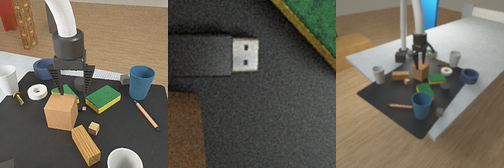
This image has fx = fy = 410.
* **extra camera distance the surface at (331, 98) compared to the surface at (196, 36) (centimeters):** 3
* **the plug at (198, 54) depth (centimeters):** 18
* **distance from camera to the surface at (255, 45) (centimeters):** 18
